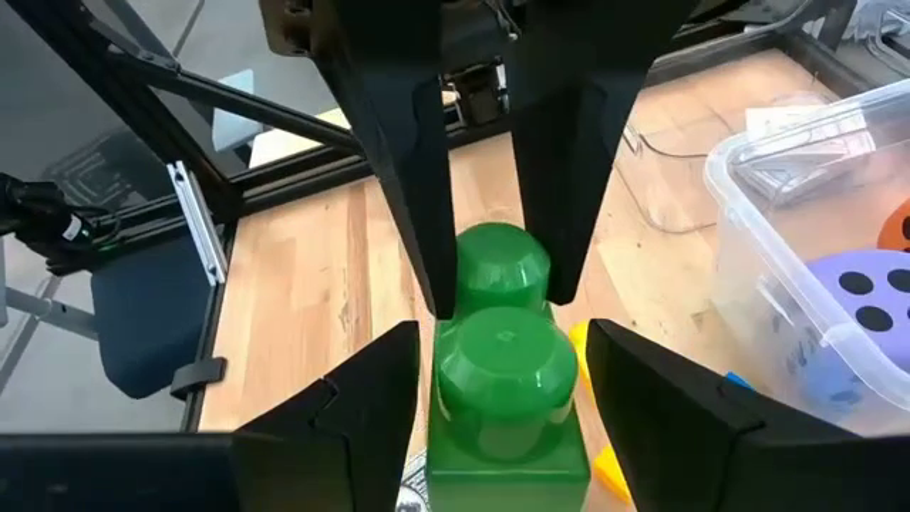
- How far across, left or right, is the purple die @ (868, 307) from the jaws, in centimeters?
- 23.5 centimeters right
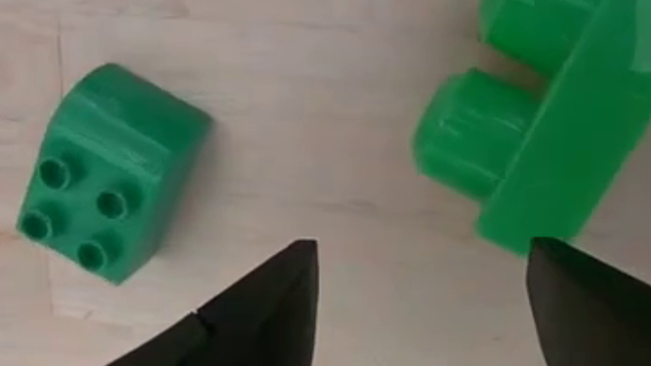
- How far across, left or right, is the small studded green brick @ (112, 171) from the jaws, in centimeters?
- 7.6 centimeters left
